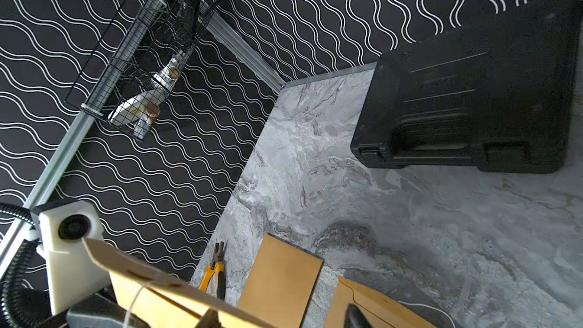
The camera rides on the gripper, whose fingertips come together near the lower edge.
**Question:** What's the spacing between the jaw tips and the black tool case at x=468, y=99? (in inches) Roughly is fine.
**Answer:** 13 inches.

